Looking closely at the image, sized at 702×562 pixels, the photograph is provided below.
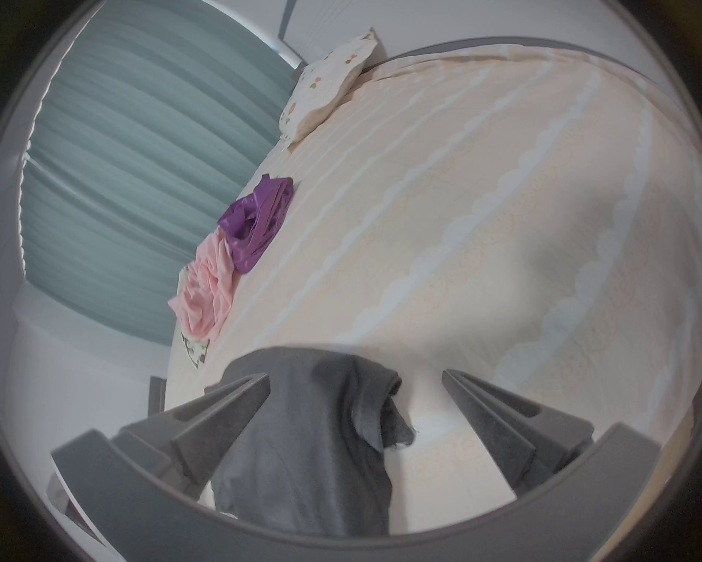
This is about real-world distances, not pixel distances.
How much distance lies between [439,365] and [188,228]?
6.247ft

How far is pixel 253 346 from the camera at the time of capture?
223mm

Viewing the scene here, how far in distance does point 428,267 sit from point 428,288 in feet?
0.05

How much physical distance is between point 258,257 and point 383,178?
24.6 centimetres

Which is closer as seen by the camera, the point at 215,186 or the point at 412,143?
the point at 412,143

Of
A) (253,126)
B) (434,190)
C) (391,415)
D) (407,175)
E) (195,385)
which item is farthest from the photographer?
(253,126)

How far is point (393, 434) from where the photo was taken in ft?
0.28

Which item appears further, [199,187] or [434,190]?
[199,187]

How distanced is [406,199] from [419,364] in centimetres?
12.9

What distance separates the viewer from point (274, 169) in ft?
1.77

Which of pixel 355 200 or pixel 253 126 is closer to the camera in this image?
pixel 355 200

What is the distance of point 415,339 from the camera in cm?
10.6

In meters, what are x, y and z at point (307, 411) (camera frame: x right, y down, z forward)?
(-0.028, 0.084, 0.107)

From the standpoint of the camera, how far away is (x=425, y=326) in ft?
0.34

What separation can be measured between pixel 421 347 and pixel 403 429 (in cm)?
4.8

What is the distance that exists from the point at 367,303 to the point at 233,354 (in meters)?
0.25

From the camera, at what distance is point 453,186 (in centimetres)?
12.6

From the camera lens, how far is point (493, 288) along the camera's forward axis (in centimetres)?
8.8

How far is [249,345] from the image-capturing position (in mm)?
232

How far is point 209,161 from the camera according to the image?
1.04 m

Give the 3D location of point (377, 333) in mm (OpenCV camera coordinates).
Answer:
(19, 35, 124)

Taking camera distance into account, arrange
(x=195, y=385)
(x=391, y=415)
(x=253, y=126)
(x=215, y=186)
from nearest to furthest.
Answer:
(x=391, y=415), (x=195, y=385), (x=253, y=126), (x=215, y=186)

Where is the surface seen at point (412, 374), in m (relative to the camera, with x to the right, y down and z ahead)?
(0.036, 0.053, 0.099)
